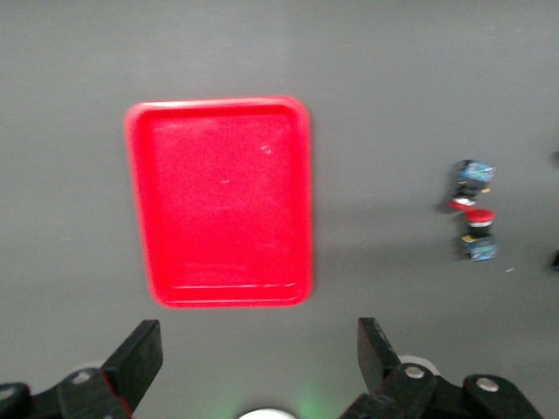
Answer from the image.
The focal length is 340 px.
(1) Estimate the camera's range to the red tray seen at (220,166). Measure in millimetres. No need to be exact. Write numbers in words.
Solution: five hundred thirty-five millimetres
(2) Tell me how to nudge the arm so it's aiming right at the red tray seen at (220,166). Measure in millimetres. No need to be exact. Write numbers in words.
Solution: left eighty-eight millimetres and up one hundred three millimetres
